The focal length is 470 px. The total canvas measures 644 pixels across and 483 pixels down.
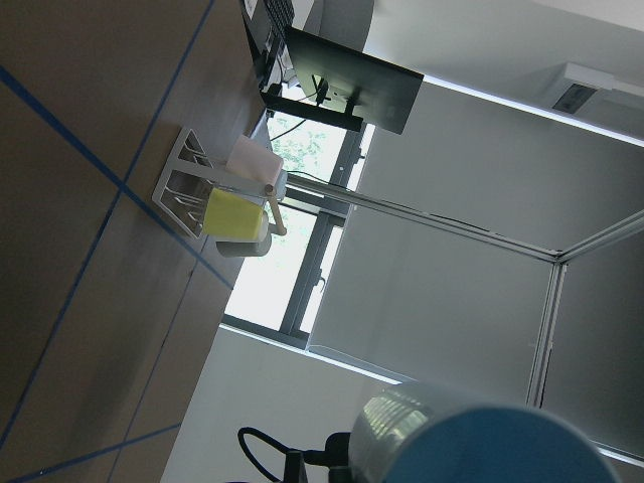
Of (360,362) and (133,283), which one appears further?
(360,362)

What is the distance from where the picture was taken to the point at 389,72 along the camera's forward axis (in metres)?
1.006

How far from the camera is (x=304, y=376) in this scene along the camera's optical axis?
7.762 feet

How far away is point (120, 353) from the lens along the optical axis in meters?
0.777

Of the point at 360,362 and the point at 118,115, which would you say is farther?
the point at 360,362

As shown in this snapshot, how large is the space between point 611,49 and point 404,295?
5.117 feet

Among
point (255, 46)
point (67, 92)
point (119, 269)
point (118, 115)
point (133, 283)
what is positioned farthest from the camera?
point (255, 46)

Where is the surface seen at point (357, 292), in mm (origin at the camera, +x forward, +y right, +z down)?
(2576, 194, 265)

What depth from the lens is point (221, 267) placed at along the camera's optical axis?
1198 millimetres

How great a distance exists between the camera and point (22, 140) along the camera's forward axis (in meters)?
0.435

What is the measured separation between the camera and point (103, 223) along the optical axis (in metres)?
0.610

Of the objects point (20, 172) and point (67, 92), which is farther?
point (67, 92)

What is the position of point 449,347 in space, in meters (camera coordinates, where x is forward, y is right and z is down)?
(2.512, 0.680, 0.556)

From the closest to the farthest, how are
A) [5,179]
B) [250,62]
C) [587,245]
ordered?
[5,179] → [250,62] → [587,245]

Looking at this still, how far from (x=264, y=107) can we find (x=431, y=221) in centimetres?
61.7

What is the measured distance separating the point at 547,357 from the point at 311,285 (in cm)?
163.6

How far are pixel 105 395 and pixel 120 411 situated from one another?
95 millimetres

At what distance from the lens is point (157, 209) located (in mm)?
753

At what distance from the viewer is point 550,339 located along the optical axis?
1.324 metres

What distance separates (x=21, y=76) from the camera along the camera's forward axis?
1.349 feet

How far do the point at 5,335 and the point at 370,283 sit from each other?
7.143 ft

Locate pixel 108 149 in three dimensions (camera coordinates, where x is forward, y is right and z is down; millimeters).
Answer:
(572, -262, -116)

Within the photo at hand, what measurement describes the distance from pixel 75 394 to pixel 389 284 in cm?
203.6
